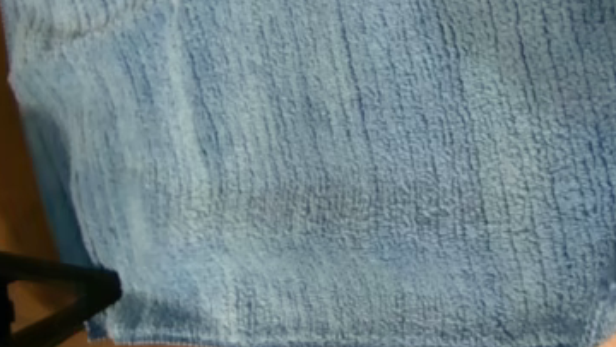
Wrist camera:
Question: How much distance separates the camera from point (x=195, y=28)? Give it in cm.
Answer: 24cm

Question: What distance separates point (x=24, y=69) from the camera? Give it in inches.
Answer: 13in

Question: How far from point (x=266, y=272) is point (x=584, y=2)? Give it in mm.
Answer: 154mm

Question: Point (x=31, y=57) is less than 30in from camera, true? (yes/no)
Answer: Yes

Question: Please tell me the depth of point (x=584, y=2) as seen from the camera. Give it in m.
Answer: 0.14m

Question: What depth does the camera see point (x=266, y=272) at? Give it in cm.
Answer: 23cm

